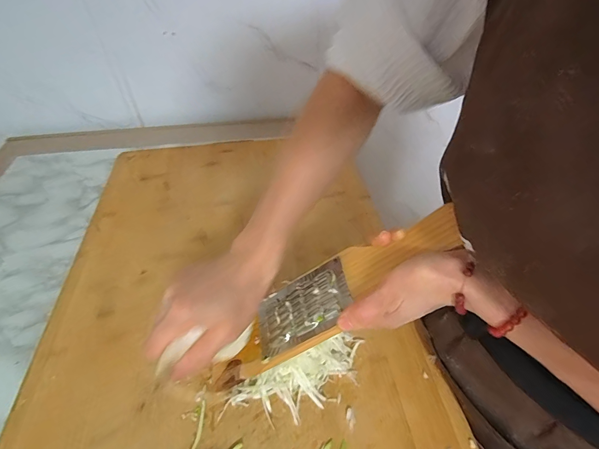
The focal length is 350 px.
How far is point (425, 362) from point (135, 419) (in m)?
0.301

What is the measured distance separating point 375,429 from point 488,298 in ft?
0.605

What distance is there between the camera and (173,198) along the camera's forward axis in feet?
1.886

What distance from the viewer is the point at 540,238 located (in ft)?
0.539

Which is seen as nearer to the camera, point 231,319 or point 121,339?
point 231,319

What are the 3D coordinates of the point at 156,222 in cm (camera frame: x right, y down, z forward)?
(-22.0, -0.3, 53.3)

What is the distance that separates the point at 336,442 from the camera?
322 mm

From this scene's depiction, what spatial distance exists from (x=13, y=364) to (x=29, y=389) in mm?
65

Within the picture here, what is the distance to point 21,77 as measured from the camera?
713 mm

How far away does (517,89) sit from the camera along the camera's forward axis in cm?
16.6

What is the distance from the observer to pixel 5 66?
2.274ft

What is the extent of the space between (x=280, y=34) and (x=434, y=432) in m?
0.714

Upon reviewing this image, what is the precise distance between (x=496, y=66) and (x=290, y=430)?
0.336 m

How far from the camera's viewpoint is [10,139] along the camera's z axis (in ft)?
2.482

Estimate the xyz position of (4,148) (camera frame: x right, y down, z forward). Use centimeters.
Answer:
(-62.3, -16.0, 73.2)

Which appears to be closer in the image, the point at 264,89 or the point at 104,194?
the point at 104,194

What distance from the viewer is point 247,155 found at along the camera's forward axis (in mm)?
641

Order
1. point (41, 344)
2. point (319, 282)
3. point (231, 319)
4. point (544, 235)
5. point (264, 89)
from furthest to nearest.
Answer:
point (264, 89) > point (41, 344) > point (319, 282) > point (231, 319) > point (544, 235)

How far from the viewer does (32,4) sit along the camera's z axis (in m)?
0.632

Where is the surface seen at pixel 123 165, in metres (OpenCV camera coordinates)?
(-0.322, -0.107, 0.634)

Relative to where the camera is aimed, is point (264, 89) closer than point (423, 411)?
No

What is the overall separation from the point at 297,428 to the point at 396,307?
6.64 inches

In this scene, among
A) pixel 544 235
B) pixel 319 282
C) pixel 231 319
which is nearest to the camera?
pixel 544 235
